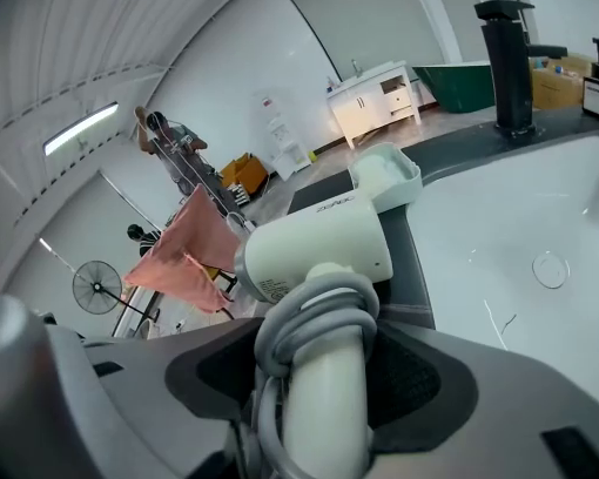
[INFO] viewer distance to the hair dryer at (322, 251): 10.6 cm
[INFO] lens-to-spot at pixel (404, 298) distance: 12.3 cm
